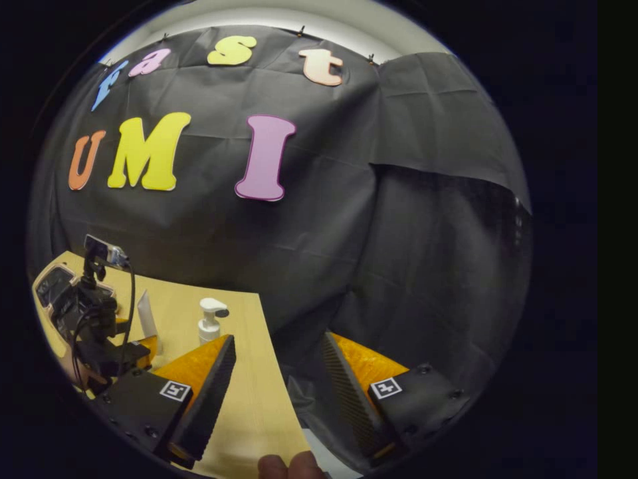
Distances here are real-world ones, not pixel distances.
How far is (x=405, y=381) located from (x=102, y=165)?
1.031 metres

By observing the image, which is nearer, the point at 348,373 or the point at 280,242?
the point at 348,373

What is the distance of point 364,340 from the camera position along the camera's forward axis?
2.632 ft

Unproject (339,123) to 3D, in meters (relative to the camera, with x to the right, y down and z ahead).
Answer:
(0.113, -0.542, 0.789)

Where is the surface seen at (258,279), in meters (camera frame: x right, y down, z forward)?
(-0.229, 0.174, 0.807)

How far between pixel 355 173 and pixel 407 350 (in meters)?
0.786

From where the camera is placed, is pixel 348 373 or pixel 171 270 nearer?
pixel 348 373

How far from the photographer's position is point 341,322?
0.932m

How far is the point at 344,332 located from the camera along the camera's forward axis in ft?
2.956

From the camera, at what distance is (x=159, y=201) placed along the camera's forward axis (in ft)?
1.984

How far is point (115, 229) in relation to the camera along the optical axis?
0.557 metres

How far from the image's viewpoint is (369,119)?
33.77 inches

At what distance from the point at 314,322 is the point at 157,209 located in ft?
2.846

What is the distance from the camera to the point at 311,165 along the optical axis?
77.8 centimetres

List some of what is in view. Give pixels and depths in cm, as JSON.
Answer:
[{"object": "pump bottle", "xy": [211, 321], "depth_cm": 35.3}, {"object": "tube", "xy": [145, 313], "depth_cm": 31.7}]

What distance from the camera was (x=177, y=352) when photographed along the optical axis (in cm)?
36.7

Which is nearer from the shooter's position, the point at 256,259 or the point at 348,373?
the point at 348,373

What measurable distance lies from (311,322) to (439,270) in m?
0.630
